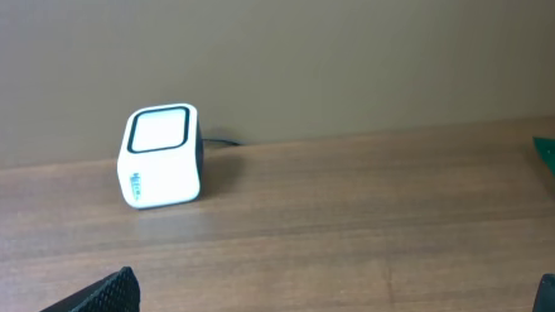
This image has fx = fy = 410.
Is the width of the white rounded scanner box located at column 159, row 163 greater than 0.061m? Yes
Which way does the white rounded scanner box located at column 159, row 163 need to move, left or right, to be horizontally centred in the photo? right
